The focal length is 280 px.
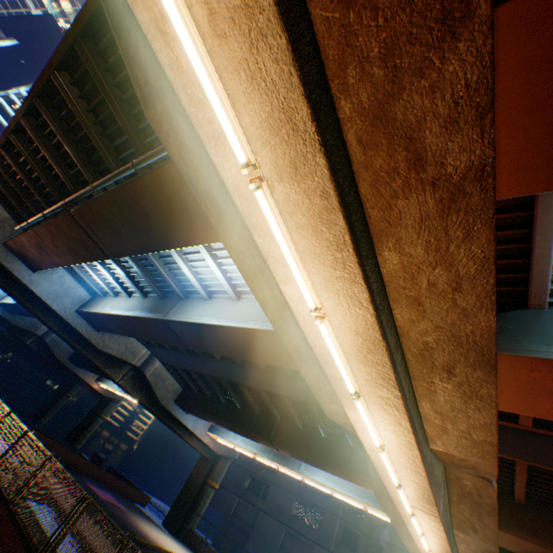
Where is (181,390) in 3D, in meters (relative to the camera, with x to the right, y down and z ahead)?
(-8.52, 10.22, 24.67)

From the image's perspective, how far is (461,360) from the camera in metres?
4.83

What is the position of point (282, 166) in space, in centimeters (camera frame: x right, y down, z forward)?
(8, -129, 324)

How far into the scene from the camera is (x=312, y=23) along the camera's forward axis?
2768 mm

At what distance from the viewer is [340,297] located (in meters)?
4.25

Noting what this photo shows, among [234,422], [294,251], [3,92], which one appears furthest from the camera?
[3,92]

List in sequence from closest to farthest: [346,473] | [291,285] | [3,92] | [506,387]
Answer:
[291,285]
[506,387]
[346,473]
[3,92]

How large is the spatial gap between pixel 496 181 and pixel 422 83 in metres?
1.85

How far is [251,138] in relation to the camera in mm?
3188

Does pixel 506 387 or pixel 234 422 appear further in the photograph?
pixel 234 422

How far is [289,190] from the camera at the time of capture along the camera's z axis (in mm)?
3412

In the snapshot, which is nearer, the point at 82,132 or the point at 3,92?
the point at 82,132

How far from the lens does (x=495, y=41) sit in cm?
287

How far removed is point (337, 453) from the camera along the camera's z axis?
613 inches

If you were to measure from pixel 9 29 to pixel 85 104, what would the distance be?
64975 millimetres

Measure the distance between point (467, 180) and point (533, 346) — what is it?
4280 millimetres

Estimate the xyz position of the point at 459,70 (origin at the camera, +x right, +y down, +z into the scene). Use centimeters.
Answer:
(167, -188, 252)

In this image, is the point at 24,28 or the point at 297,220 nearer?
the point at 297,220

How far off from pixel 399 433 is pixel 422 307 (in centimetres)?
359

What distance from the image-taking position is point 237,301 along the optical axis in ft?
35.8

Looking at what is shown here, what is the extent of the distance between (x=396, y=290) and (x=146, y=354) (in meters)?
22.5

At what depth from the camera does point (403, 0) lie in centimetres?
239

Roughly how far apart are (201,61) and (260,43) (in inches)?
27.9
